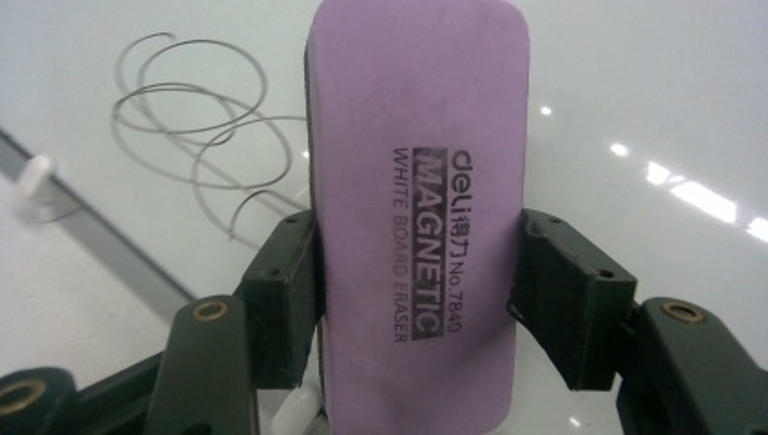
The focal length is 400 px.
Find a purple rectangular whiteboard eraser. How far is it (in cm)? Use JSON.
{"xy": [417, 64], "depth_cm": 8.0}
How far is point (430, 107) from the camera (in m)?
0.08
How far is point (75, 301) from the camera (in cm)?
17.9
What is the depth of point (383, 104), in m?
0.08
